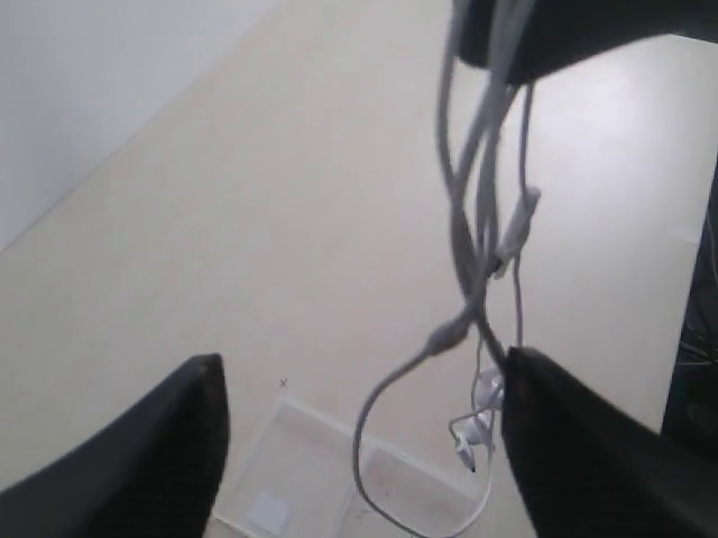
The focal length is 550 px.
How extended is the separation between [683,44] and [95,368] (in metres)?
0.872

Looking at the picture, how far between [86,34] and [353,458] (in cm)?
55.1

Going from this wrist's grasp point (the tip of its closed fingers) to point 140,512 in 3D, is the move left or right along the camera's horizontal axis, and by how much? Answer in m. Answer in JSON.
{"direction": "left", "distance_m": 0.032}

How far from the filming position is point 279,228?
0.641 m

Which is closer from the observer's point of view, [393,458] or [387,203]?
[393,458]

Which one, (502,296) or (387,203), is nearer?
(502,296)

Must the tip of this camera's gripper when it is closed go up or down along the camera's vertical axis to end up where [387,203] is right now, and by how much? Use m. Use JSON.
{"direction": "up", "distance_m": 0.080}

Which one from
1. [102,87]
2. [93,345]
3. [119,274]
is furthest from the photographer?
[102,87]

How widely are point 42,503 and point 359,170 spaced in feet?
2.090

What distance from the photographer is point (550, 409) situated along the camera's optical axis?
94 millimetres

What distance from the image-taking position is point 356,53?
84.6cm

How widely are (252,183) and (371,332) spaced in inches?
10.21

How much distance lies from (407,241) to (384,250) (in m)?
0.029

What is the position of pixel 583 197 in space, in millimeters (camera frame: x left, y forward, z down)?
(-261, 639, -53)

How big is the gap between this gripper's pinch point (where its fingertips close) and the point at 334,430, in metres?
0.397

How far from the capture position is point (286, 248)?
2.042 ft

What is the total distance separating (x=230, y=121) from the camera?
76.5 centimetres

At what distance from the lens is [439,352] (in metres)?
0.527

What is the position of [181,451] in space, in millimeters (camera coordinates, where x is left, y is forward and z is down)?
(29, 93, 35)

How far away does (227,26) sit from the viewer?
85.5 cm

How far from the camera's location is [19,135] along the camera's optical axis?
0.613 m

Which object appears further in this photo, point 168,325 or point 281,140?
point 281,140

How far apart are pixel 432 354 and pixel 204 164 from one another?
39.0cm

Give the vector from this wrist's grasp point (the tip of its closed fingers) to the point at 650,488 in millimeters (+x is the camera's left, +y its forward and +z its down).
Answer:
(-34, -52, -2)

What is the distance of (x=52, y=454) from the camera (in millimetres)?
497

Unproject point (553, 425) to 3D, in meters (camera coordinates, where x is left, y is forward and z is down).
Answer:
(-0.033, 0.093, 0.030)

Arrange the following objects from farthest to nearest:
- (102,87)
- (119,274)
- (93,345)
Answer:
(102,87) > (119,274) > (93,345)
